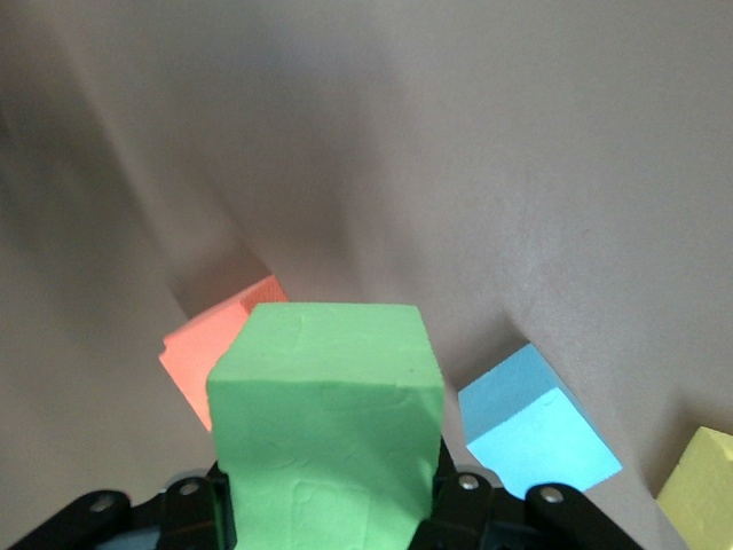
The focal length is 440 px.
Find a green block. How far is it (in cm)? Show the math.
Pixel: (326, 390)
Edges: (213, 426), (440, 426)
Apparent span = 440 - 213 = 227 px
Actual span ≈ 5.7 cm
Depth = focal length · actual span / apparent span = 440 · 5.7 / 227 = 11.0 cm
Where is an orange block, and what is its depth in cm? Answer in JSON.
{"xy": [195, 348], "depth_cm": 24.0}
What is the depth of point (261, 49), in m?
0.255
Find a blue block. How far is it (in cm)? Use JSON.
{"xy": [530, 432], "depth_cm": 23.3}
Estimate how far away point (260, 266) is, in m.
0.287
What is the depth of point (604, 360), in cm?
27.8
